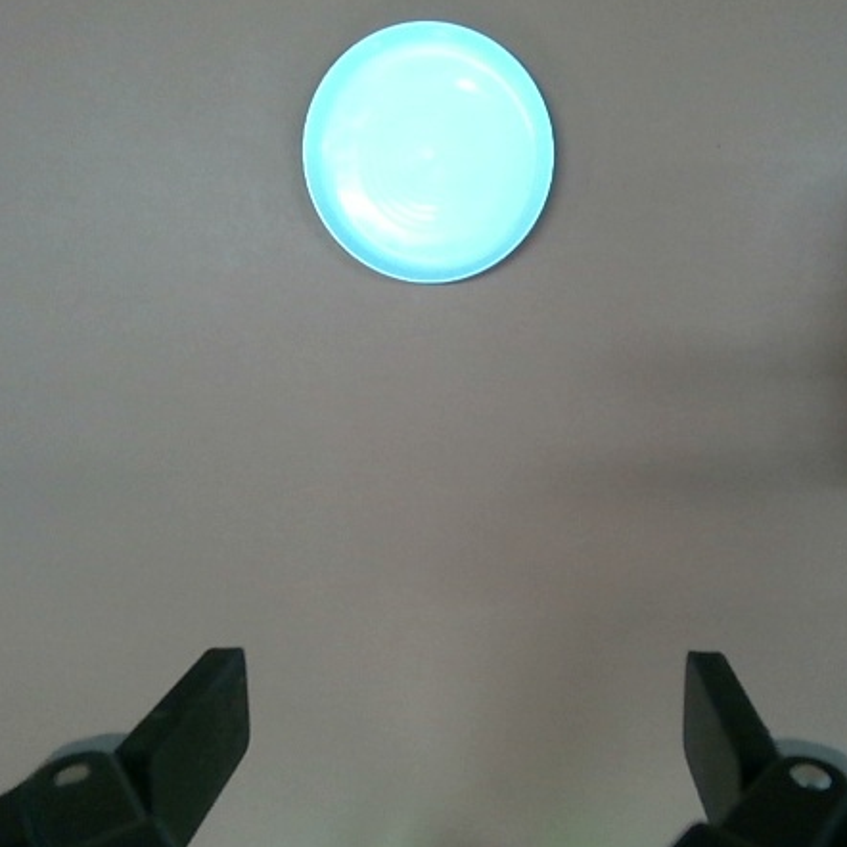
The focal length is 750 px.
To fit around the light blue plate, the fingers should spread 18.4 centimeters.
